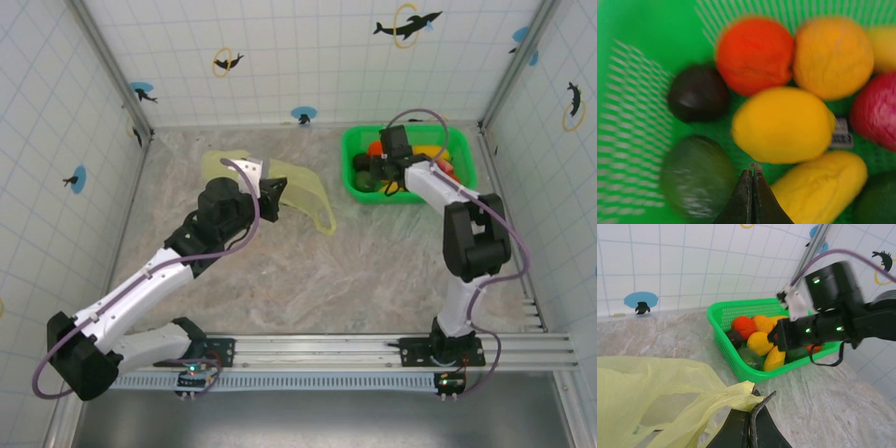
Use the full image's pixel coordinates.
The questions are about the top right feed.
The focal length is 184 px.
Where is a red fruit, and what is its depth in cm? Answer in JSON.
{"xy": [754, 55], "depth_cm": 14.8}
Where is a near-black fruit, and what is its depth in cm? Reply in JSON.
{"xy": [697, 93], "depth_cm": 15.6}
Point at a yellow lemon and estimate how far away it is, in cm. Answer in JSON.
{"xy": [783, 125], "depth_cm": 13.9}
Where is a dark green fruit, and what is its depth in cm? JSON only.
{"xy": [697, 178], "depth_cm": 13.4}
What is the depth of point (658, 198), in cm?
15.1
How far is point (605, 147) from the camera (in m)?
0.125
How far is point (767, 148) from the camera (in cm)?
14.3
